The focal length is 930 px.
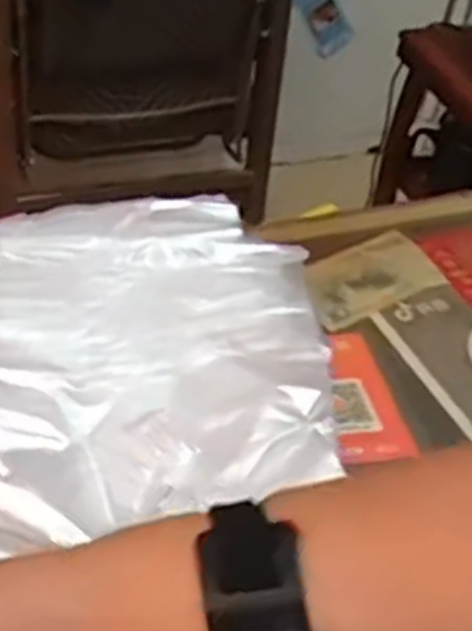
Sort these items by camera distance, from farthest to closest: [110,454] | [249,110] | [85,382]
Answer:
[249,110] > [85,382] > [110,454]

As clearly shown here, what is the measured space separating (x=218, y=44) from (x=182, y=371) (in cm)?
146.6

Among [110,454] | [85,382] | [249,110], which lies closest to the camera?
[110,454]

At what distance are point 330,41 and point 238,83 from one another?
373 millimetres

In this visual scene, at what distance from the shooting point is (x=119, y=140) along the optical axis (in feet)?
6.809

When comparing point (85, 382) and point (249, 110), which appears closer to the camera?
point (85, 382)

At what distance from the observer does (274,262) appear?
680mm

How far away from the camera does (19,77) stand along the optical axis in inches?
74.36

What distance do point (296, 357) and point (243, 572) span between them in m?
0.307

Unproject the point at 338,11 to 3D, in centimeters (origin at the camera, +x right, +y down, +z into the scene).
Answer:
(23.4, -70.9, 226.7)

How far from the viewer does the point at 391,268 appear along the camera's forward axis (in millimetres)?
780

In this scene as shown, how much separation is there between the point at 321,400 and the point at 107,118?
1.561m

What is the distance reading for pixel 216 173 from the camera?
2209mm

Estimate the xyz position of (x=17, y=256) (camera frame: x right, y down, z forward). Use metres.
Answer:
(-0.152, -0.041, 0.638)

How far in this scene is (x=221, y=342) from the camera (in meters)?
0.623

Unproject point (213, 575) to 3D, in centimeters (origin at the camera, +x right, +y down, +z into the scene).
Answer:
(-0.8, 9.1, 32.4)

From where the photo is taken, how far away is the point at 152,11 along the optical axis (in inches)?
70.66

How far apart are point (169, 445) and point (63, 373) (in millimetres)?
97

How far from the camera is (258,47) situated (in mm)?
2012

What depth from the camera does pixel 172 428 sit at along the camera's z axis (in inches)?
22.21

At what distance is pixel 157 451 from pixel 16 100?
5.052 ft

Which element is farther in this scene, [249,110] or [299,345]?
[249,110]
